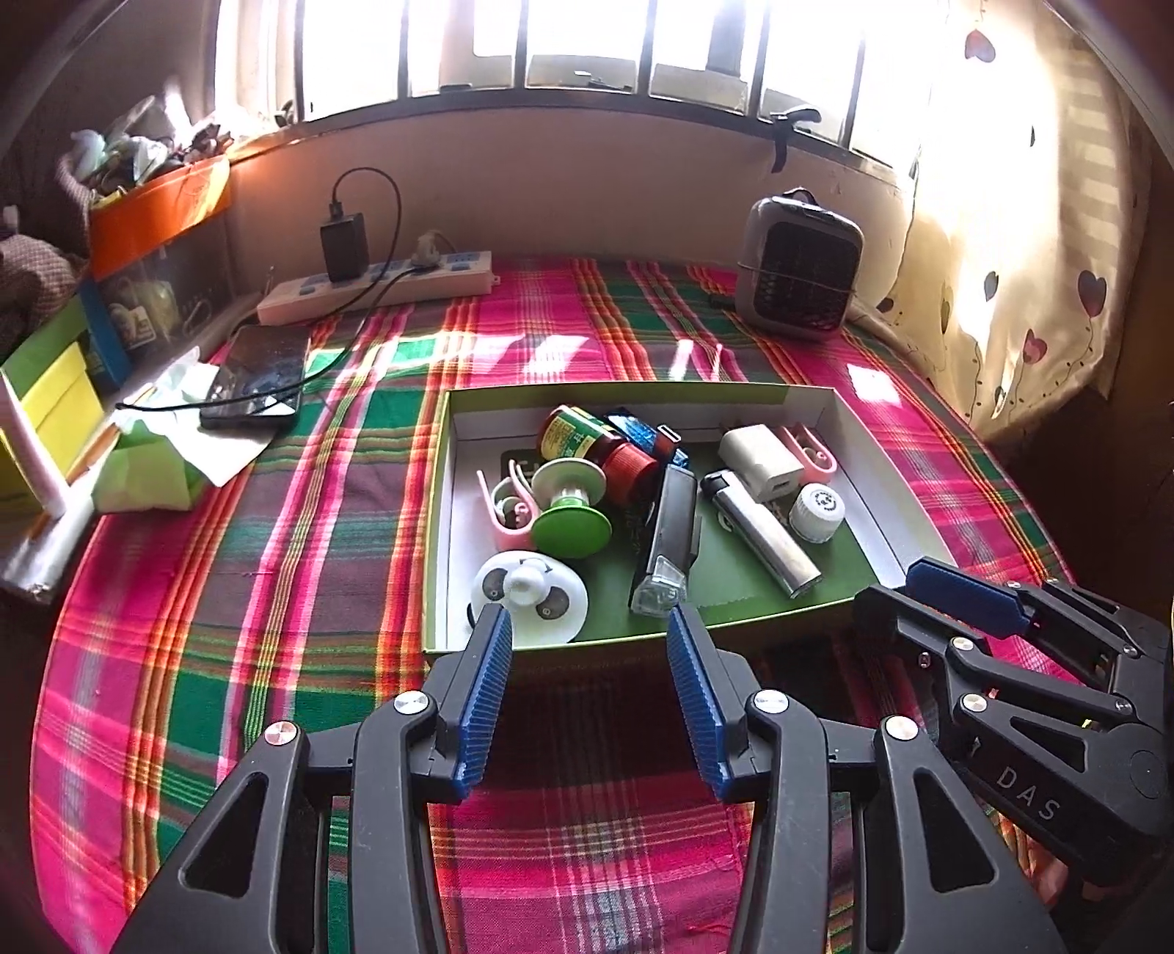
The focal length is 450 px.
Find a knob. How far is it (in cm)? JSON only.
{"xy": [529, 591], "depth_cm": 16.1}
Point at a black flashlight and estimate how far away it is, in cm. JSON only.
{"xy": [668, 547], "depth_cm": 17.3}
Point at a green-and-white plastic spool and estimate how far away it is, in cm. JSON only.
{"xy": [571, 507], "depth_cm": 17.6}
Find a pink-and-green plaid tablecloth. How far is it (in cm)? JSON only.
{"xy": [221, 624], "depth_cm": 15.7}
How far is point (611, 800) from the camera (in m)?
0.132
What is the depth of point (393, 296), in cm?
37.9
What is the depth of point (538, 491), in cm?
19.9
